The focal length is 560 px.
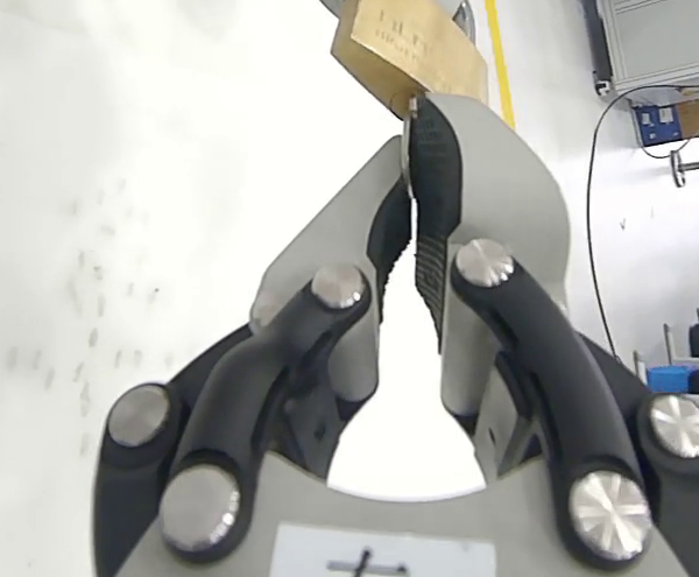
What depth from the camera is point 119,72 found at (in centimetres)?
28.2

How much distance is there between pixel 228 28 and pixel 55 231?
161 mm

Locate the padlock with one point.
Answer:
[408,44]

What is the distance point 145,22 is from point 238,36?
0.063 m

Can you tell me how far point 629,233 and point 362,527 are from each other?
370.3cm

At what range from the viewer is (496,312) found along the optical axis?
0.082 m

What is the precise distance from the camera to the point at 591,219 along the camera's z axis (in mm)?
2855

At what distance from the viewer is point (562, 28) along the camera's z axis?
276.5cm

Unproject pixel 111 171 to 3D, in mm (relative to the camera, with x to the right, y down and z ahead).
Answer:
(-121, -58, 283)

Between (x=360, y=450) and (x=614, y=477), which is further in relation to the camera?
(x=360, y=450)

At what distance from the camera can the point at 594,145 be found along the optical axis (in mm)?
2970

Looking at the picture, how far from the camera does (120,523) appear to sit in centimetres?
7.6

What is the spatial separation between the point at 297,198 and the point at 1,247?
6.91 inches

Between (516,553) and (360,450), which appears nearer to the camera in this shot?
(516,553)

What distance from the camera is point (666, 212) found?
4.002 metres

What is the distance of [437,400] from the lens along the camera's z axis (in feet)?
1.567

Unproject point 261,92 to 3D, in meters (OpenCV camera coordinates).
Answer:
(-0.056, -0.125, 0.347)

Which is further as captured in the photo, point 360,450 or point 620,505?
point 360,450

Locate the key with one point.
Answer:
(400, 100)
